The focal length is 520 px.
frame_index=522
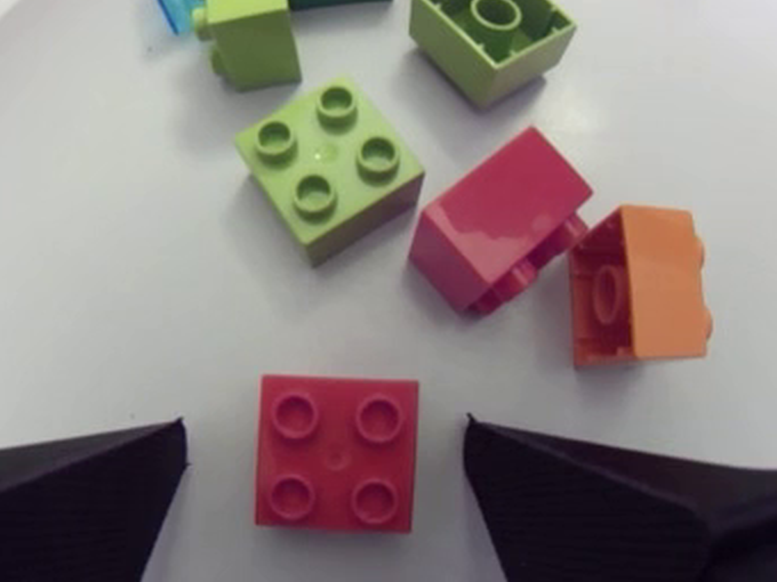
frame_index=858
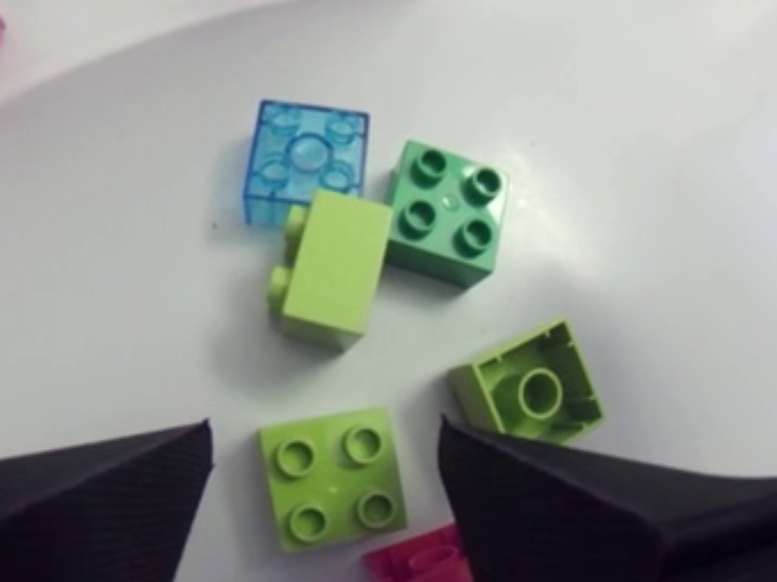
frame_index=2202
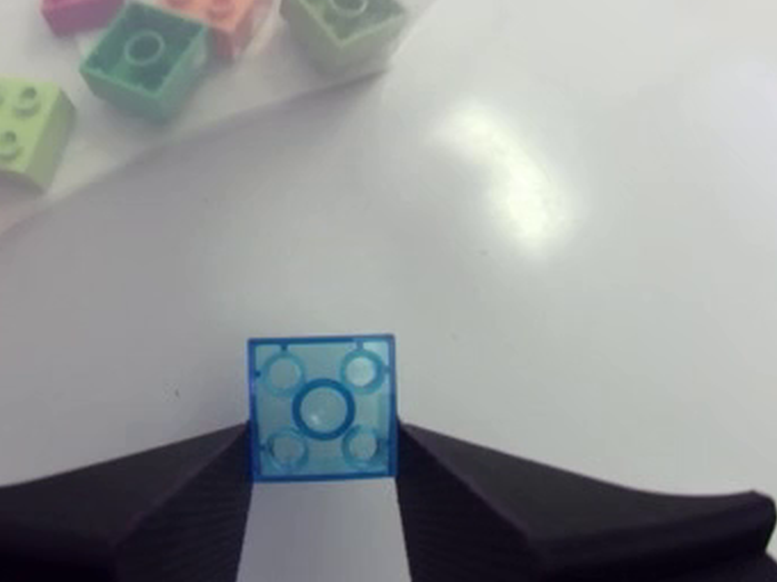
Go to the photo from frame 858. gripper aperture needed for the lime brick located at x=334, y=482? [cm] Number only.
3.2
